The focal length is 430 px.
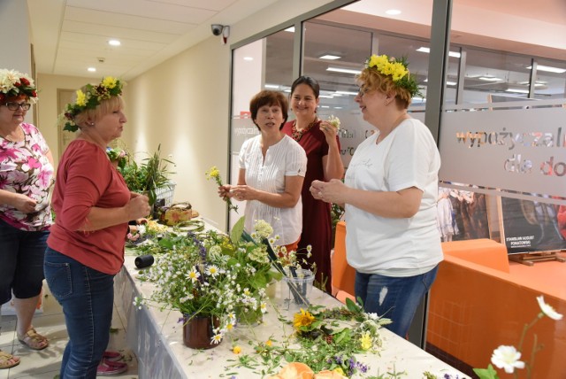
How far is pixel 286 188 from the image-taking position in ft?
7.68

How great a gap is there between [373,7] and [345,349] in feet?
8.69

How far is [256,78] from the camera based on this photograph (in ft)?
15.9

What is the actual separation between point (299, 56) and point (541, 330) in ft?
9.00

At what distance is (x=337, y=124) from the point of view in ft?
8.63

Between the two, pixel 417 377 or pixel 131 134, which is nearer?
pixel 417 377

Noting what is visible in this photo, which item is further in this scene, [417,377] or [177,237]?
[177,237]

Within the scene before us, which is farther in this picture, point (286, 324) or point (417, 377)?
point (286, 324)

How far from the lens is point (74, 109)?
1.73 meters

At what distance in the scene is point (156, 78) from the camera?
882 centimetres

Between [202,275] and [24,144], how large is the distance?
6.10ft

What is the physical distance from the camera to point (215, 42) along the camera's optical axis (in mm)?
5664

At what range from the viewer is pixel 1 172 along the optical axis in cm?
245

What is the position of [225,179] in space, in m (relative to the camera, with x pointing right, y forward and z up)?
(-0.73, 5.46, 0.13)

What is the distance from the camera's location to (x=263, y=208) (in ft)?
7.89

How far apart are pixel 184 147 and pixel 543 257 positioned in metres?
5.90

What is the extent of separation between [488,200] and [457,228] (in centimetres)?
36

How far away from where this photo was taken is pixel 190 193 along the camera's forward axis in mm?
6973

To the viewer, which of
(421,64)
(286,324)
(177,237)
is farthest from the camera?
(421,64)

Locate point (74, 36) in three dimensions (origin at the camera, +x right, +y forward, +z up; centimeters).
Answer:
(-292, 609, 214)

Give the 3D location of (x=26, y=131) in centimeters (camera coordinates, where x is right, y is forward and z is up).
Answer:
(-157, 265, 35)

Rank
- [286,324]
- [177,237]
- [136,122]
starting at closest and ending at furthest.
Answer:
[286,324], [177,237], [136,122]

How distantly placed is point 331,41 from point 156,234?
2174mm
